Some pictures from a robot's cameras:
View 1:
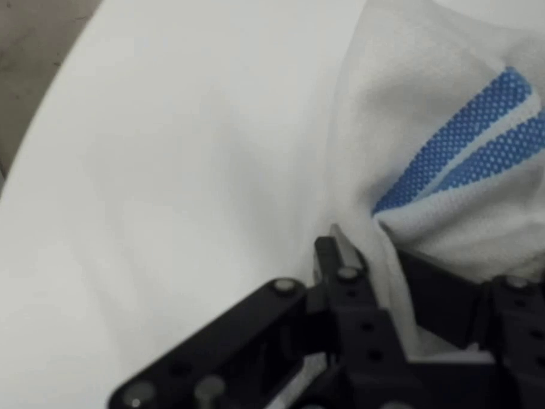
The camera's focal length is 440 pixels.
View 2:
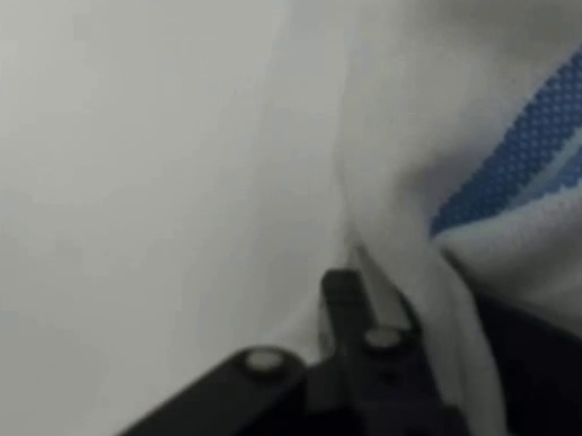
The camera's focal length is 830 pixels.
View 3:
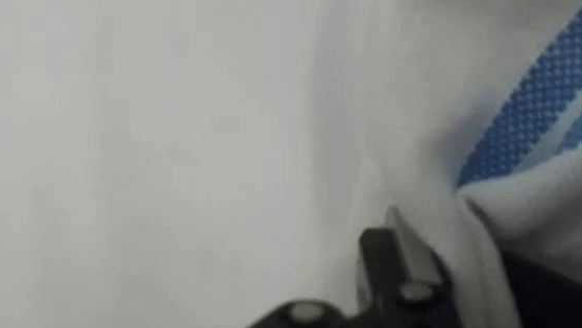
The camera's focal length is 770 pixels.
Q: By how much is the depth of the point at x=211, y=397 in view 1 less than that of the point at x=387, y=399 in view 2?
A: 0.9 inches
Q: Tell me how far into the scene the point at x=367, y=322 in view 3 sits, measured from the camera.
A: 5.1 inches
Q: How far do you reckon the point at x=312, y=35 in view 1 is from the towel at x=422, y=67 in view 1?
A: 2.4 inches
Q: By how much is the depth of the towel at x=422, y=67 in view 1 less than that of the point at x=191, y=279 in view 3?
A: 3.0 inches
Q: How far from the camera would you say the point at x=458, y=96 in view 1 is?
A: 5.6 inches
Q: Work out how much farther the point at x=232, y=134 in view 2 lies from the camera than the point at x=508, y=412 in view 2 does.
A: 2.2 inches
